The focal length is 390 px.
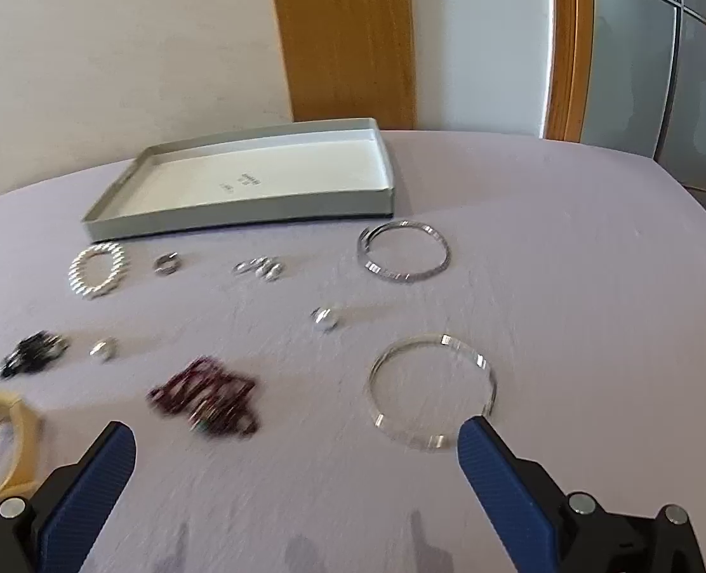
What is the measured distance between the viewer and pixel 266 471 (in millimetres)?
184

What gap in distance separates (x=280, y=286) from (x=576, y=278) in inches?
9.28

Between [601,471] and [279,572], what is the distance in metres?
0.182

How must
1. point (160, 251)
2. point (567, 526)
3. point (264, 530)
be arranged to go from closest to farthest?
point (567, 526), point (264, 530), point (160, 251)

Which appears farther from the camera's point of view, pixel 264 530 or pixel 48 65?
pixel 48 65

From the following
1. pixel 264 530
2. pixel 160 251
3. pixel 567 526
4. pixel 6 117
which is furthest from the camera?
pixel 6 117

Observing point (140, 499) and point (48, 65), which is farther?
point (48, 65)

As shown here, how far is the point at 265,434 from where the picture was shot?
0.199 meters

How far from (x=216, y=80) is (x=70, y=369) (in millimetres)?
411

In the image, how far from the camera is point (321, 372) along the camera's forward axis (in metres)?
0.229

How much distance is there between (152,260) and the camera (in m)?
0.313

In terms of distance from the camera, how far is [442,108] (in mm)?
484

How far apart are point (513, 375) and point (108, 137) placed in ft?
2.034

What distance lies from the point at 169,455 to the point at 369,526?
11.6 cm

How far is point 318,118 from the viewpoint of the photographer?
48.7 centimetres

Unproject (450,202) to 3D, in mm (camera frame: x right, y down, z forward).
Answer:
(93, -80, 358)

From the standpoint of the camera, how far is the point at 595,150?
1.558 ft

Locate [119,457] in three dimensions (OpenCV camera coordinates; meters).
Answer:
(-0.063, 0.047, 0.086)

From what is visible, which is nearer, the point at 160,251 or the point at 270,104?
the point at 160,251

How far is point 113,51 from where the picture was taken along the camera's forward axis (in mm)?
401

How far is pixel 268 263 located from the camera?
0.988 ft

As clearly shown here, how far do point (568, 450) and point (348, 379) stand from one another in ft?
0.454

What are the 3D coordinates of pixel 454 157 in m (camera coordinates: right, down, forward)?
(0.121, -0.149, 0.429)
